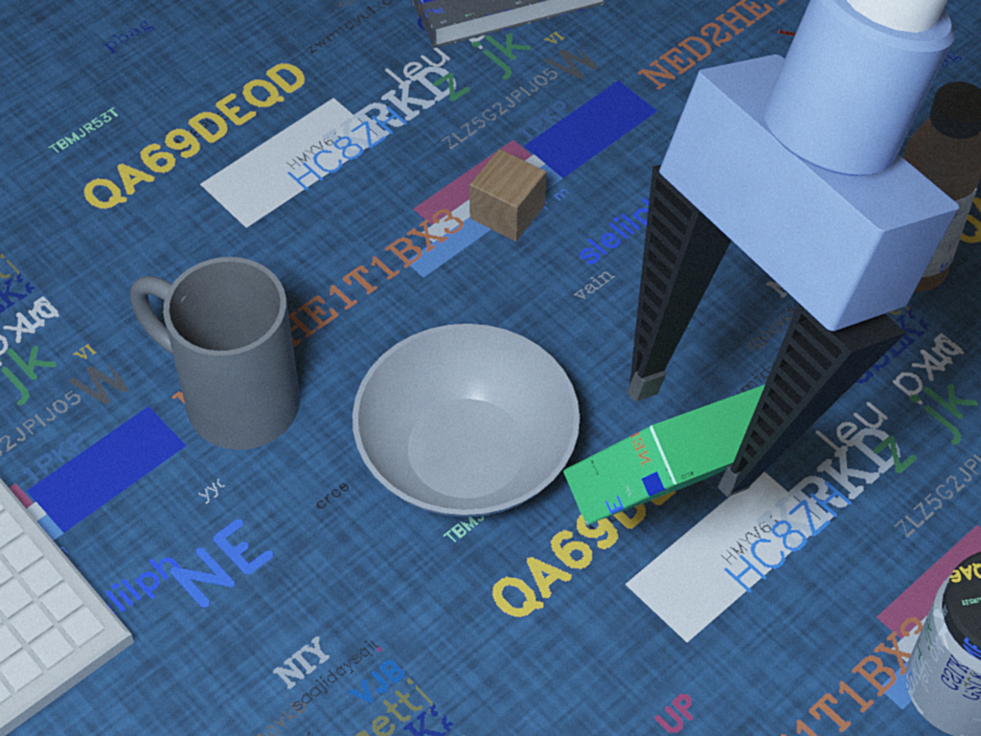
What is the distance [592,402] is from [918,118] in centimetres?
30.6

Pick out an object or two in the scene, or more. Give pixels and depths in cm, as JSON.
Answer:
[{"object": "mug", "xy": [227, 318], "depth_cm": 105.2}, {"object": "box", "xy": [662, 458], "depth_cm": 86.1}]

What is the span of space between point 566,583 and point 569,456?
2.68 inches

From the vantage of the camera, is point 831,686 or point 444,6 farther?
point 444,6

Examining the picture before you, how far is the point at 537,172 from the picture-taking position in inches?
44.24

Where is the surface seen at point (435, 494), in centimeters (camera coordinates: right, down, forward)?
(-3.0, 7.0, 102.8)

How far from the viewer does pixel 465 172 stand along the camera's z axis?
1167 mm

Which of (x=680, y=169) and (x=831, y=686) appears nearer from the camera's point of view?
(x=680, y=169)

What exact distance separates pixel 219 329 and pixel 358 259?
111 mm

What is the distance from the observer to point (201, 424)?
1.042 m

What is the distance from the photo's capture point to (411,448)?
1048 mm

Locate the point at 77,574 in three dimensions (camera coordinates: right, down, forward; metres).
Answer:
(-0.220, 0.110, 0.992)

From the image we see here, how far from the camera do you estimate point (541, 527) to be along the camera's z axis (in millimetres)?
1025

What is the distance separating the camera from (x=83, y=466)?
3.431 feet

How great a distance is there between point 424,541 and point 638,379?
17.6cm

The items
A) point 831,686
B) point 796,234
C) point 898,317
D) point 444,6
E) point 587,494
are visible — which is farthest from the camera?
point 444,6

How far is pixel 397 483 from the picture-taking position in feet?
3.341

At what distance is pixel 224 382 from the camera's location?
0.996 metres
